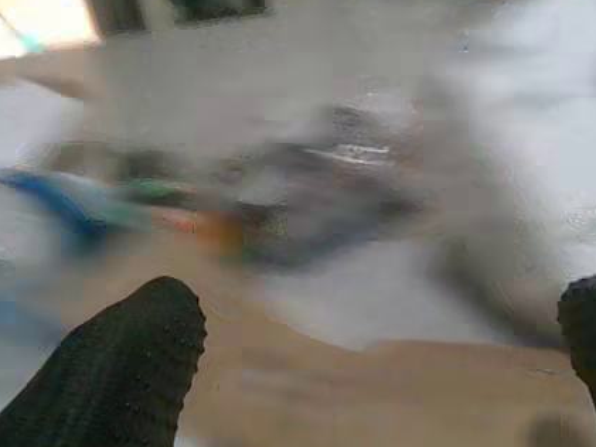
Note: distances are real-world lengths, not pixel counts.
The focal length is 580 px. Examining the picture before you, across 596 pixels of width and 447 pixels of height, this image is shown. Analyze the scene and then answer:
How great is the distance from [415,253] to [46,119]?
0.740 feet

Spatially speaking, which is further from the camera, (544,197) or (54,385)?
(544,197)

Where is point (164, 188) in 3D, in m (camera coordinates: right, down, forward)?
(-0.051, -0.013, 0.228)

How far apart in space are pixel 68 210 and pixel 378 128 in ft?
0.382

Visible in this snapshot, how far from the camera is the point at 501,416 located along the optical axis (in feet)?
0.471

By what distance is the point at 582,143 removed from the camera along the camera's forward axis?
0.156 m

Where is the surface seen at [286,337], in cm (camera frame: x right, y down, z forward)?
(-0.4, 3.6, 18.2)

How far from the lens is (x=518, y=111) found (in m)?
0.159

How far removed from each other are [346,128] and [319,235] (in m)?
0.044

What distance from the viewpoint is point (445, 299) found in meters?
0.196

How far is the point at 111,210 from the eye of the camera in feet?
0.706

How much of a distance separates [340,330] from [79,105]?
0.765 feet

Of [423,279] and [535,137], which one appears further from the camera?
[423,279]

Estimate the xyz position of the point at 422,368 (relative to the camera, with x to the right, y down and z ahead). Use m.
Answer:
(0.037, 0.043, 0.169)

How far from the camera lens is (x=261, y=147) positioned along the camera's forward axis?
0.226 m

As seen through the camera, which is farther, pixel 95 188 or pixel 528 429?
pixel 95 188

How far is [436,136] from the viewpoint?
0.558ft

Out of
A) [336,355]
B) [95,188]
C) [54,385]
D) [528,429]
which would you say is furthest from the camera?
[95,188]

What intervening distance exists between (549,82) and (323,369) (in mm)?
107

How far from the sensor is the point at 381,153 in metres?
0.220

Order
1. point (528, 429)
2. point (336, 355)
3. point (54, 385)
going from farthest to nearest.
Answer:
point (336, 355) > point (528, 429) > point (54, 385)

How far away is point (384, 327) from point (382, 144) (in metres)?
0.072

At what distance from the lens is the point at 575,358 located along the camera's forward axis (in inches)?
3.70
